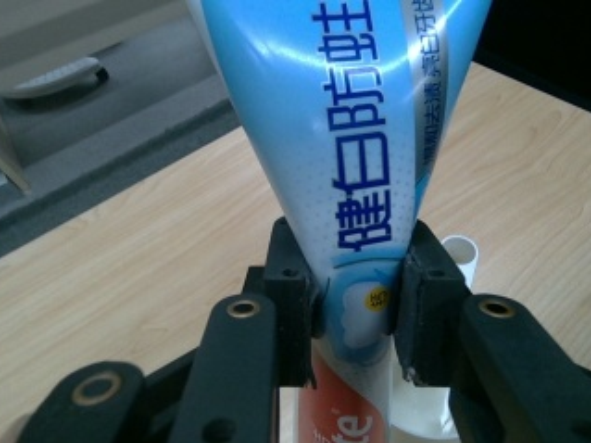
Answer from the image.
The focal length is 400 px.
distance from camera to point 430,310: 7.7 centimetres.
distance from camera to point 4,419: 31.4 centimetres.
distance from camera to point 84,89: 189.8 centimetres.
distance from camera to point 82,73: 181.8 centimetres.
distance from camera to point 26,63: 127.8 centimetres.
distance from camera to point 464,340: 6.9 centimetres.
